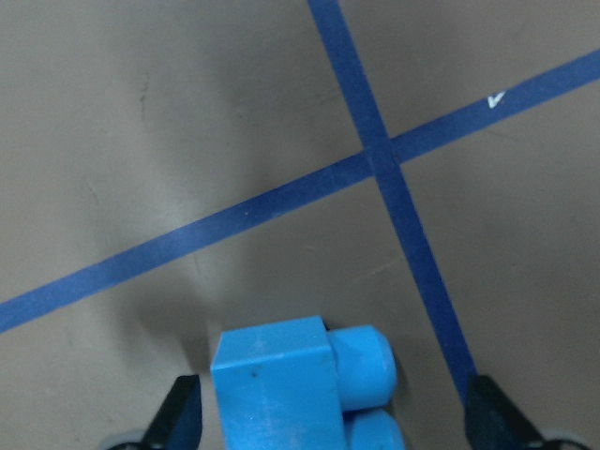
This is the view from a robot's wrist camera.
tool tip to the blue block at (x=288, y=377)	0.034 metres
